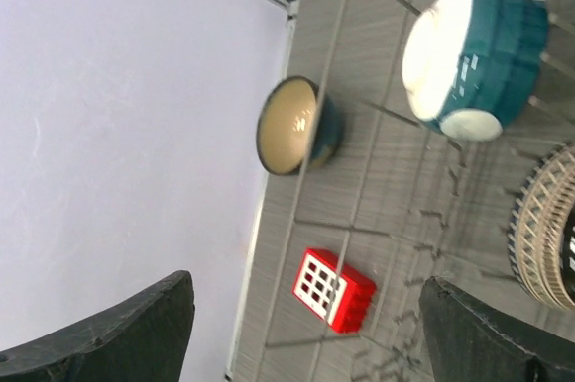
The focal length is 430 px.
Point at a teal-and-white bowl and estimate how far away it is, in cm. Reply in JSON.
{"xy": [479, 34], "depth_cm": 26.7}
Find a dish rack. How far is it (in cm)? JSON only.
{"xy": [402, 207], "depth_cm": 46.5}
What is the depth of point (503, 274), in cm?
37.6
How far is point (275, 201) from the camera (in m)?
0.64
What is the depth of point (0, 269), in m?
0.54
